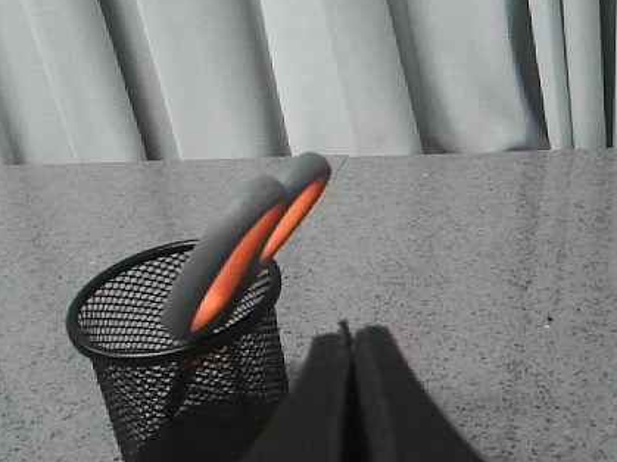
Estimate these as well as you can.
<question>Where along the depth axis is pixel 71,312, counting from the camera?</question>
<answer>approx. 12.3 inches</answer>
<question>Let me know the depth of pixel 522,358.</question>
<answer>approx. 15.0 inches</answer>
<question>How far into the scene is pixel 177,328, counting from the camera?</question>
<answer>approx. 9.8 inches</answer>
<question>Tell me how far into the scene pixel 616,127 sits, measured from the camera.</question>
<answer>approx. 24.9 inches</answer>
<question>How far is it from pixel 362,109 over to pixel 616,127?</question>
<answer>approx. 9.0 inches</answer>
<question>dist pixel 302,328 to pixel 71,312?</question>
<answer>approx. 6.3 inches</answer>
